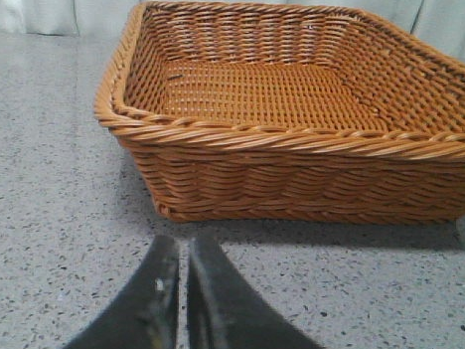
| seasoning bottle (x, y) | no seasoning bottle in view |
